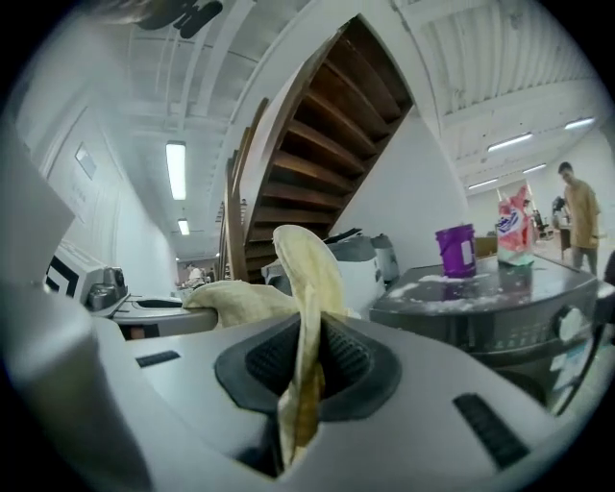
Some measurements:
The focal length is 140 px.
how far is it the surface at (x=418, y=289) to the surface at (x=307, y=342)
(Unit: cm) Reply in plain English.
I get 45.5 cm.
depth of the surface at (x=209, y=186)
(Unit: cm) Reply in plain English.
Looks like 222.9 cm.
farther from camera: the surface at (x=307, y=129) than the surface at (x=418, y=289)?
yes
